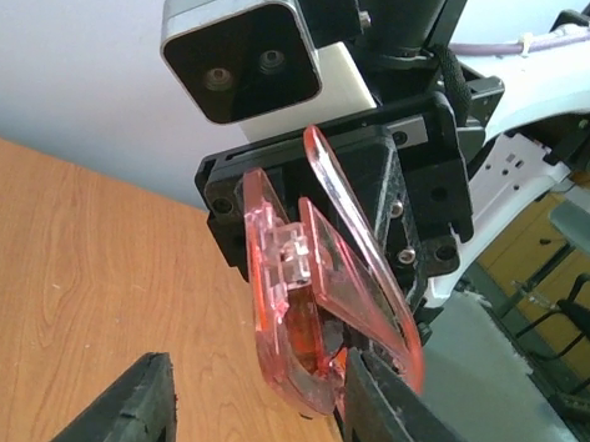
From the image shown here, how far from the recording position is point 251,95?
157 mm

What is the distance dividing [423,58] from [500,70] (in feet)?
0.33

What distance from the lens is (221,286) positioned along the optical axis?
0.63 m

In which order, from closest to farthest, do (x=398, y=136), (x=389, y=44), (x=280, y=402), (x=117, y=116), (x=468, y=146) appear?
(x=398, y=136), (x=389, y=44), (x=468, y=146), (x=280, y=402), (x=117, y=116)

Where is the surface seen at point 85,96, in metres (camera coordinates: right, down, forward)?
(-0.293, -0.174, 0.654)

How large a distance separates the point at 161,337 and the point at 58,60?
39.8cm

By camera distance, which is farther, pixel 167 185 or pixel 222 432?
pixel 167 185

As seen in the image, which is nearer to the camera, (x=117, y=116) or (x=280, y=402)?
(x=280, y=402)

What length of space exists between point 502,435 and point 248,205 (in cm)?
76.4

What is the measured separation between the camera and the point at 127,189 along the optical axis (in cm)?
68.7

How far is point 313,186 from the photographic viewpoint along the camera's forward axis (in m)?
0.18

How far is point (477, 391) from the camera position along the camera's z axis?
2.590 ft

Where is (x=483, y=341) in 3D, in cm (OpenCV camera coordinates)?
(35.2, 22.6, 95.7)

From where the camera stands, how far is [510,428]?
753mm

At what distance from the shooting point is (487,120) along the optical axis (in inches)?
12.55

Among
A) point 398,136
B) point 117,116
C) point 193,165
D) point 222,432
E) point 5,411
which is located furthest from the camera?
point 193,165

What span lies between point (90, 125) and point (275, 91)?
603mm

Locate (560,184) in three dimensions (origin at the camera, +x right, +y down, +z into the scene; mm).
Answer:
(243, -34, 467)

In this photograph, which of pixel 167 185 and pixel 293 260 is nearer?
pixel 293 260

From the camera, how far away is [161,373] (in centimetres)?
8.6

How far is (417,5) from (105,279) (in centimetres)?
42.8

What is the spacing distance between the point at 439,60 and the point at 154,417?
0.778 ft

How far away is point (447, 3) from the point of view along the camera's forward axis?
241mm
